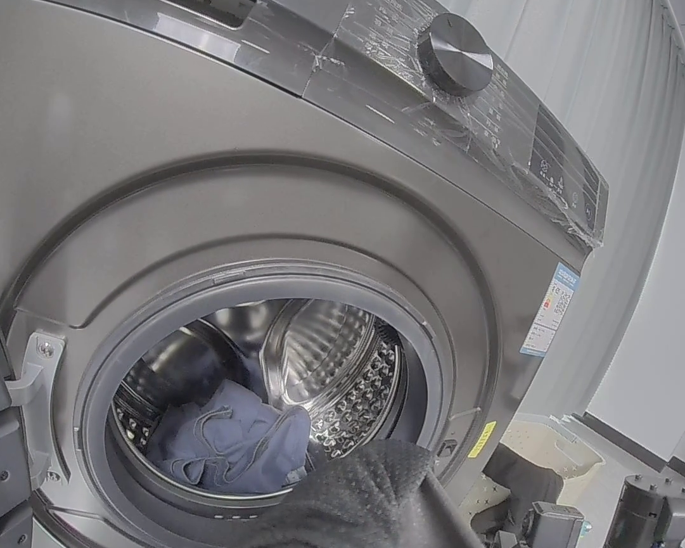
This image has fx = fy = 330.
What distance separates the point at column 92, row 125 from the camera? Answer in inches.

Approx. 5.7 inches

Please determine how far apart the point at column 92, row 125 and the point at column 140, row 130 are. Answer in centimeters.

Approx. 2.7 centimeters

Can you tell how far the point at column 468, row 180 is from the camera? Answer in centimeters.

Approx. 23.5 centimeters

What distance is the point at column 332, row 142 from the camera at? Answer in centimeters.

Approx. 19.1 centimeters

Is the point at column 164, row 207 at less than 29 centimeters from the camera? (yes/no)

Yes

